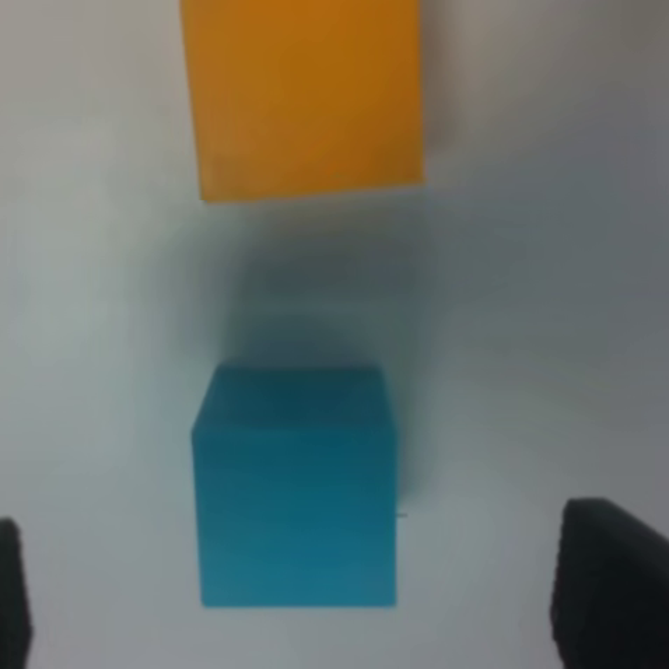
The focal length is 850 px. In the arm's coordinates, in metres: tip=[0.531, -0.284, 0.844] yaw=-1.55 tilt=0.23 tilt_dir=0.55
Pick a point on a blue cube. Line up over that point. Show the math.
Blue cube: pixel (294, 483)
Where the gripper would land: (288, 435)
Gap right in the picture ≈ 0.002 m
Gap up in the picture ≈ -0.010 m
Picture right, in the arm's axes = (cos(yaw), sin(yaw)) = (cos(-1.55), sin(-1.55)) = (0.021, -1.000)
Picture up, in the arm's axes = (-sin(yaw), cos(yaw)) = (1.000, 0.021)
Move = gap right × picture right + gap up × picture up = 0.002 × (0.021, -1.000) + (-0.010) × (1.000, 0.021) = (-0.010, -0.002) m
New position = tip + move = (0.531, -0.284) + (-0.010, -0.002) = (0.521, -0.286) m
Distance to move = √((-0.010)² + (-0.002)²) = 0.010 m
Lined up already (within 0.02 m)? 0.010 < 0.02, so yes
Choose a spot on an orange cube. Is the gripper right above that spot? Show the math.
Orange cube: pixel (300, 91)
Where the gripper would land: (288, 435)
Gap right in the picture ≈ 0.001 m
Gap up in the picture ≈ 0.066 m
Picture right, in the arm's axes = (cos(yaw), sin(yaw)) = (cos(-1.55), sin(-1.55)) = (0.021, -1.000)
Picture up, in the arm's axes = (-sin(yaw), cos(yaw)) = (1.000, 0.021)
Move = gap right × picture right + gap up × picture up = 0.001 × (0.021, -1.000) + 0.066 × (1.000, 0.021) = (0.066, 0.000) m
New position = tip + move = (0.531, -0.284) + (0.066, 0.000) = (0.597, -0.284) m
Distance to move = √(0.066² + 0.000²) = 0.066 m
Lined up (within 0.02 m)? 0.066 ≥ 0.02, so no
